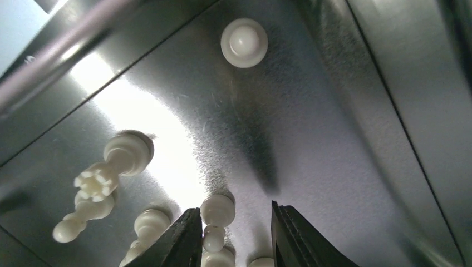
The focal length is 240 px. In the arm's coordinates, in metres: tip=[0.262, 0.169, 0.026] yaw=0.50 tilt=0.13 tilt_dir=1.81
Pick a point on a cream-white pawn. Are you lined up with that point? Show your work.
Cream-white pawn: at (91, 211)
Where the gripper would land: (241, 200)
Gap right in the picture ≈ -0.061 m
Gap up in the picture ≈ 0.003 m
Picture right, in the arm's axes = (cos(yaw), sin(yaw)) = (cos(0.50), sin(0.50)) = (0.878, 0.479)
Picture up, in the arm's axes = (-sin(yaw), cos(yaw)) = (-0.479, 0.878)
Move = gap right × picture right + gap up × picture up = -0.061 × (0.878, 0.479) + 0.003 × (-0.479, 0.878) = (-0.055, -0.027) m
Goal = tip + move = (0.262, 0.169) + (-0.055, -0.027) = (0.207, 0.142) m
Length of the move = √((-0.055)² + (-0.027)²) = 0.061 m
Lined up (within 0.02 m)? 0.061 ≥ 0.02, so no
